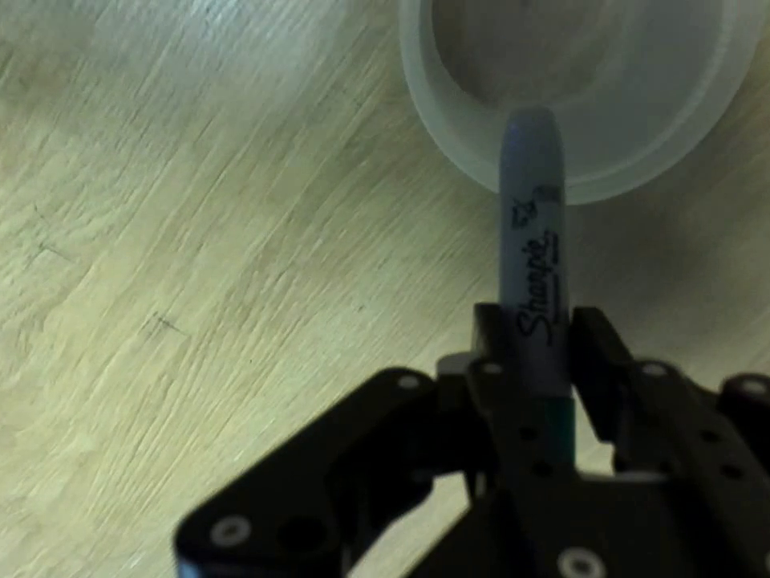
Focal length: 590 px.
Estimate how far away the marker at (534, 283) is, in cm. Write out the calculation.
Physical span ≈ 1.9 cm
Endpoints: (500, 285), (565, 283)
Apparent span = √((565 − 500)² + (285 − 283)²) = 65 px
Depth = focal length × physical span ÷ apparent span = 590 × 1.9 ÷ 65 = 17.2 cm
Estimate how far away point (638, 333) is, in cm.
33.5
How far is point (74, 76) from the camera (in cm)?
24.8
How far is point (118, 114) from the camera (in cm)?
25.7
